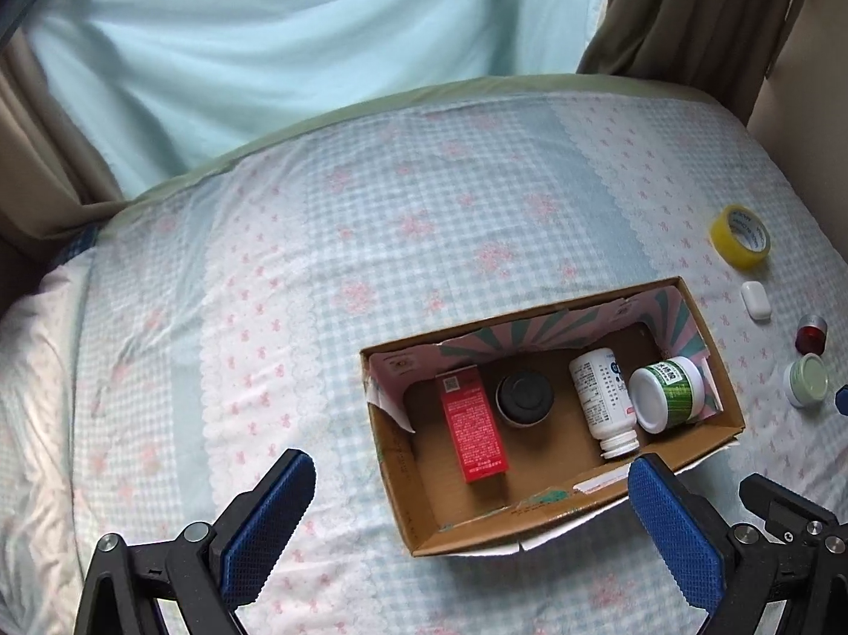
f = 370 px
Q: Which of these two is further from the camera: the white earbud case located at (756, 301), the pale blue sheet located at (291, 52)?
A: The pale blue sheet.
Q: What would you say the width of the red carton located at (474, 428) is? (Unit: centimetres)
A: Roughly 4.1cm.
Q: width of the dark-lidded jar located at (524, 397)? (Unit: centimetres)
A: Roughly 5.5cm.
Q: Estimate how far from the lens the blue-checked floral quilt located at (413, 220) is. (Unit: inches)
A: Roughly 18.2in.
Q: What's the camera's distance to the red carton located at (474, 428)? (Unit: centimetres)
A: Roughly 33.4cm.
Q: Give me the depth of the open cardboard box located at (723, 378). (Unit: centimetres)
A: Roughly 29.6cm.
